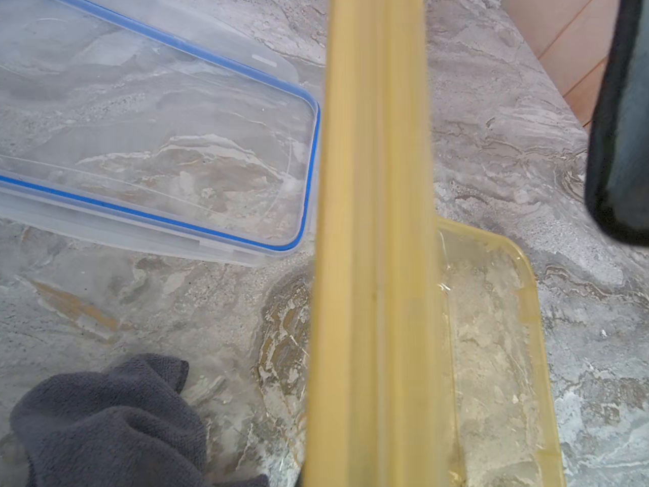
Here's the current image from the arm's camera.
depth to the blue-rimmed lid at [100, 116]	9.7 in.
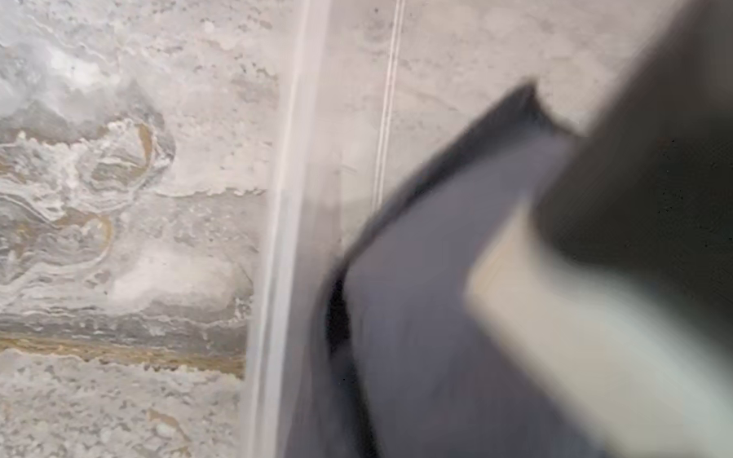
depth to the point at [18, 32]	5.8 in.
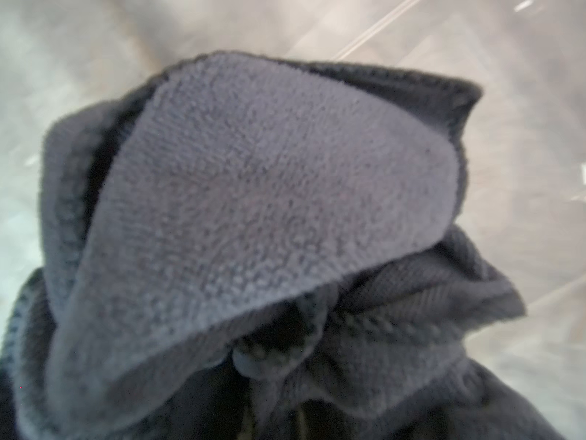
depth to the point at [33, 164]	3.6 in.
